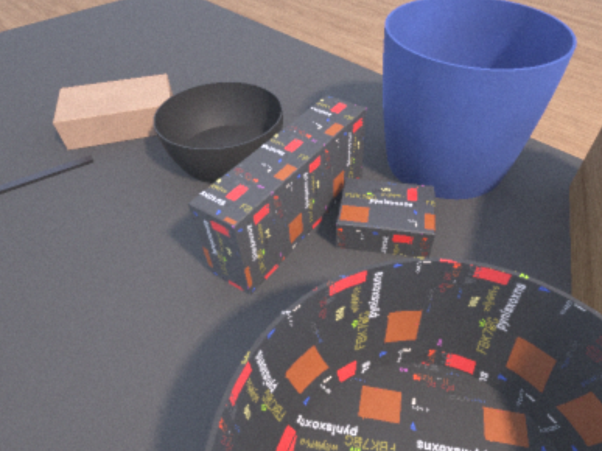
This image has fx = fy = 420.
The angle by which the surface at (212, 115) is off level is 70°.
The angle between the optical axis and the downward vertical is 45°.
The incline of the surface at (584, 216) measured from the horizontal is 90°.
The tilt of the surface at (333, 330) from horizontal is 81°.
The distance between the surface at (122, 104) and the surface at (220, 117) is 3.6 inches.
